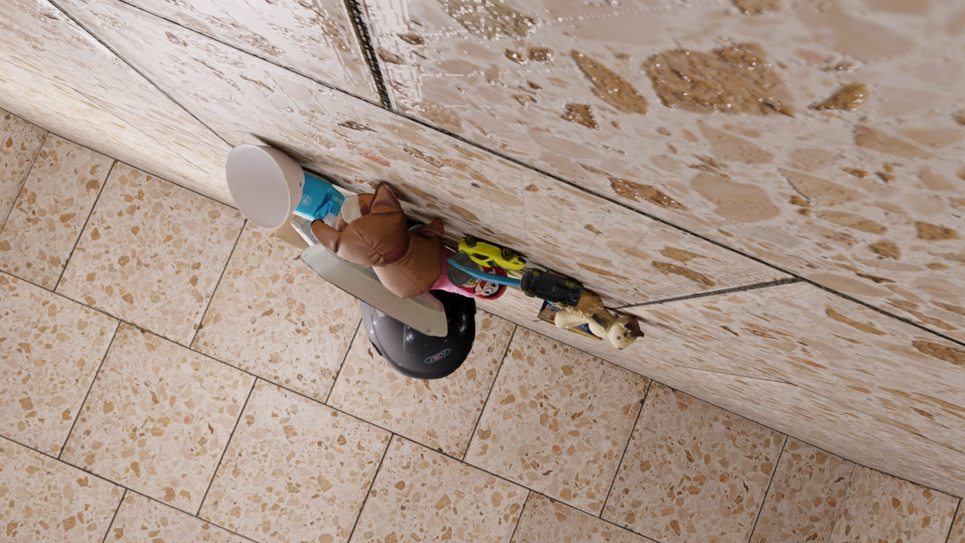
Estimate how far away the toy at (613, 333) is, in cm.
118.1
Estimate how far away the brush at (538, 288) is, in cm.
108.7
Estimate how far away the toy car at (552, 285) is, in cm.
100.7
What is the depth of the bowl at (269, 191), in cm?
93.5
